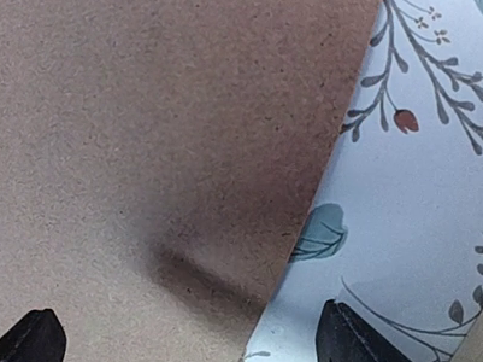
fingertip plane to the plain brown backing board near column 105, row 35 (cm) = 5.4
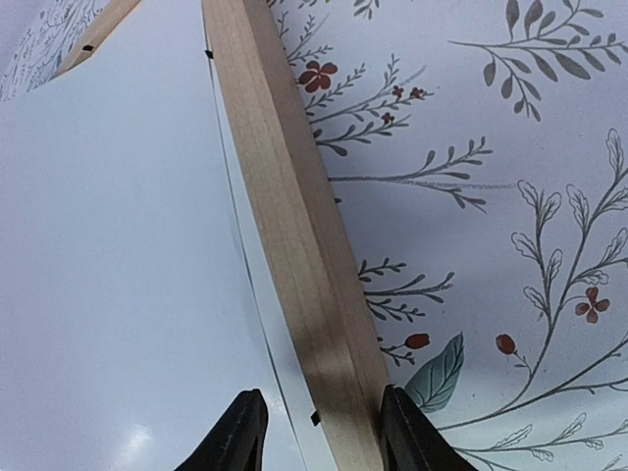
fingertip plane to the wooden bar near column 297, row 216 (cm) = 2.7
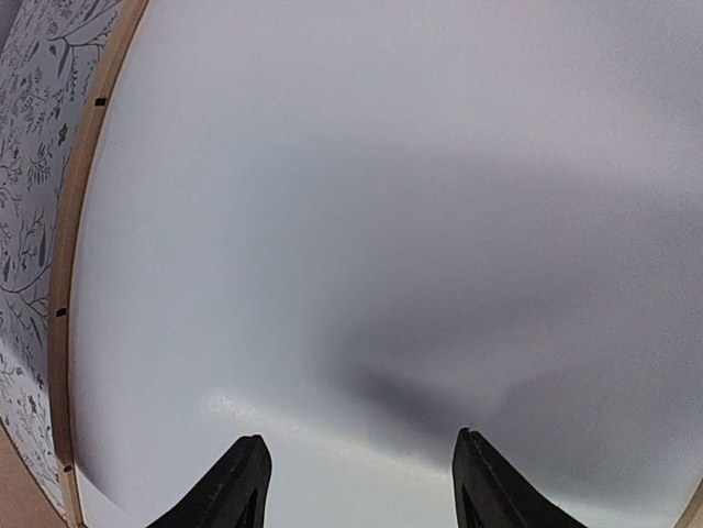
fingertip plane to the brown strip near column 123, row 30 (cm) = 13.9
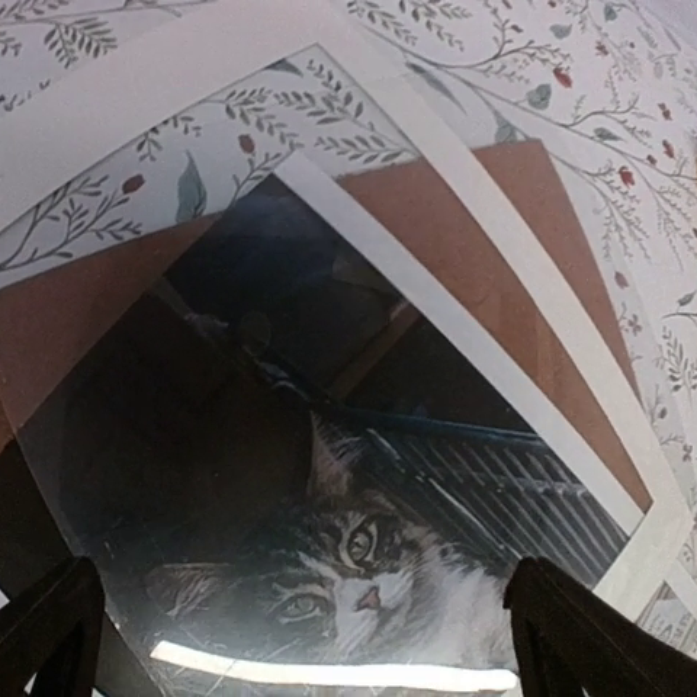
fingertip plane to the floral cloth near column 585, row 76 (cm) = 24.9
